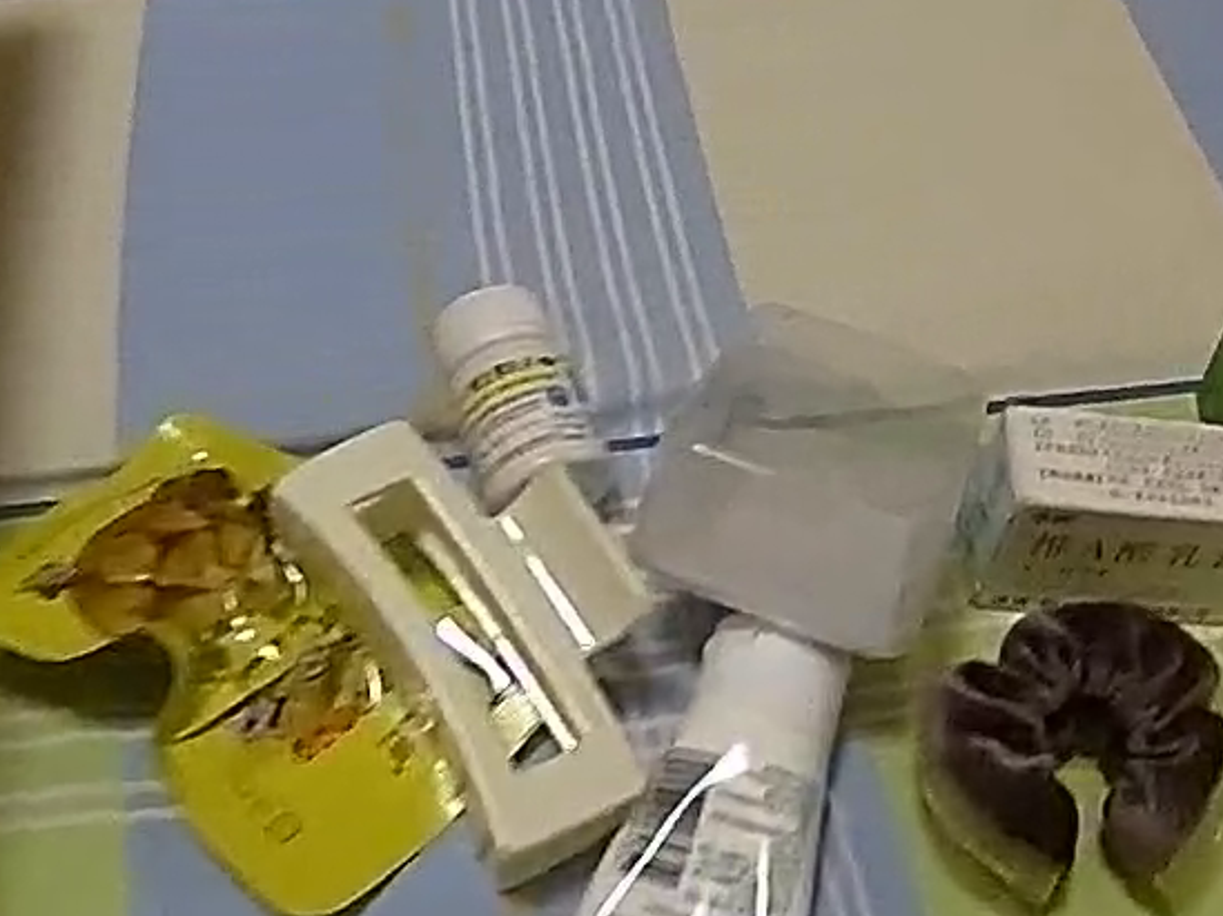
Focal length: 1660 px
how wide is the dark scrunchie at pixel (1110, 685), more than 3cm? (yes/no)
Yes
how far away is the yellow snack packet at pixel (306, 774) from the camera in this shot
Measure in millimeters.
303mm
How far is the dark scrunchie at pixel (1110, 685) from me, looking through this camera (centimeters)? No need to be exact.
30cm
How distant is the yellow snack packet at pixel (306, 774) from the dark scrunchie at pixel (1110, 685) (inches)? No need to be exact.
6in
